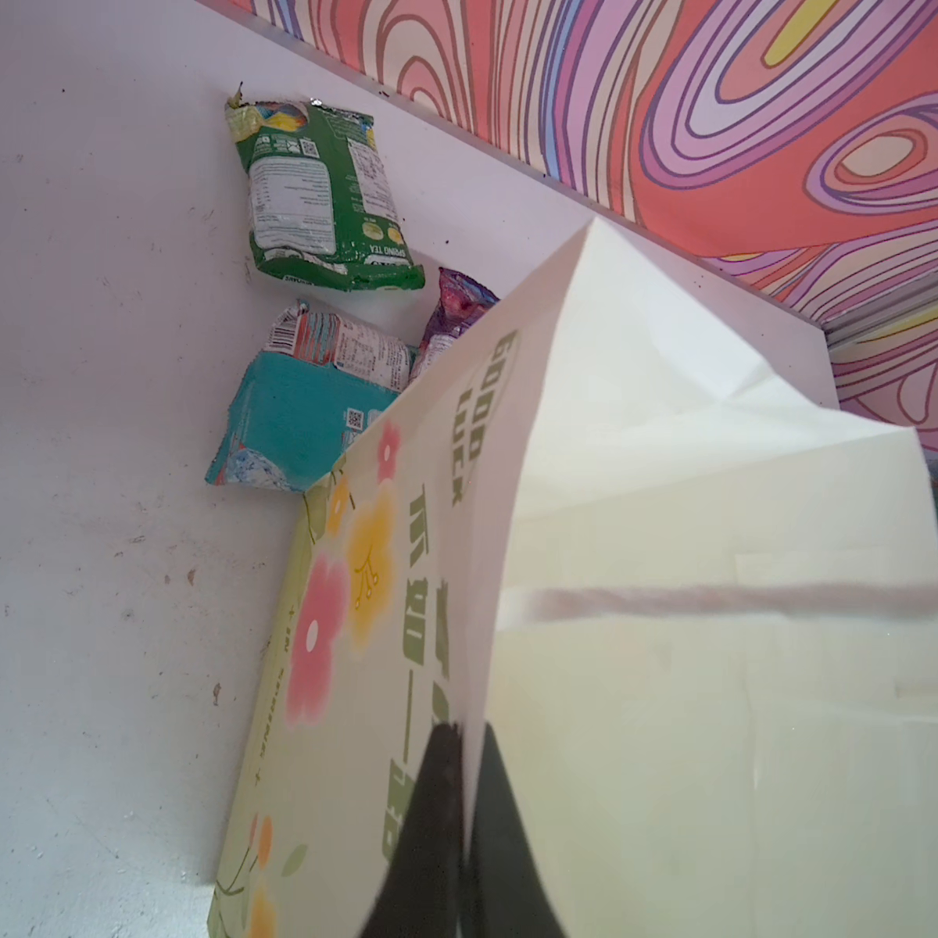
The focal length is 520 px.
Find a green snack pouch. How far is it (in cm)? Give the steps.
Location: (324, 216)
Edge pixels: (308, 104), (342, 289)
Apparent span = √((342 - 308)² + (289 - 104)²) = 188 px
Real span ≈ 13.4 cm
Distance from the camera = focal length · real span / apparent span = 520 · 13.4 / 188 = 37.1 cm
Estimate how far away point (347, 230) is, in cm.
38.1
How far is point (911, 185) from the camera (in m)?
0.597
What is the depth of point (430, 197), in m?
0.472
